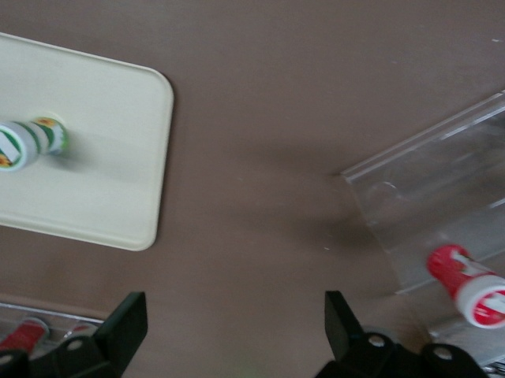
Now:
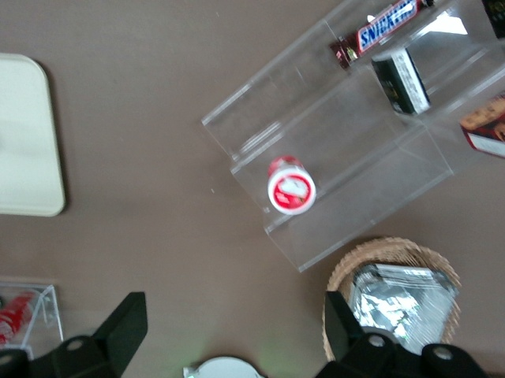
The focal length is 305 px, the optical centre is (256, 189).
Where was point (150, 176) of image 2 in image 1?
[261, 224]
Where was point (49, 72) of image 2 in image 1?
[177, 92]
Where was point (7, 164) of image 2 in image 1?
[95, 185]
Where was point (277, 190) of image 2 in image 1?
[479, 305]
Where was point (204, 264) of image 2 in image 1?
[293, 321]
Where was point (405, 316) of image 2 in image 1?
out of view
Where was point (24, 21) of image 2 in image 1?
[164, 28]
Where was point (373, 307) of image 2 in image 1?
out of view
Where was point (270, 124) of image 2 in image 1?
[412, 191]
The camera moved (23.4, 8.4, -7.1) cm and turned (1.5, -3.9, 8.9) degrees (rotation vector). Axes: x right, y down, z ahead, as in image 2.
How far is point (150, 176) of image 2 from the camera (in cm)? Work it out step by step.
Same point in image 1: (261, 224)
Lens distortion: small
Without the rotation = (261, 224) rotated by (-1.5, 3.9, -8.9) degrees = (288, 229)
Disparity in x = 288 - 150 = 138 px
Pixels from centre = 288 - 256 = 32 px
Depth = (focal length × move right - pixels from centre × move ahead) / disparity = (305 × 23.4 - 32 × (-7.1)) / 138 = (7137 - (-227.2)) / 138 = 7364.2 / 138 = 53.4 cm
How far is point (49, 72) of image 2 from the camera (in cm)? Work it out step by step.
Same point in image 1: (177, 92)
Lens distortion: small
Without the rotation = (177, 92) rotated by (-1.5, 3.9, -8.9) degrees = (186, 114)
Disparity in x = 186 - 49 = 137 px
Pixels from centre = 186 - 256 = -70 px
Depth = (focal length × move right - pixels from centre × move ahead) / disparity = (305 × 23.4 - (-70) × (-7.1)) / 137 = (7137 - 497) / 137 = 6640 / 137 = 48.5 cm
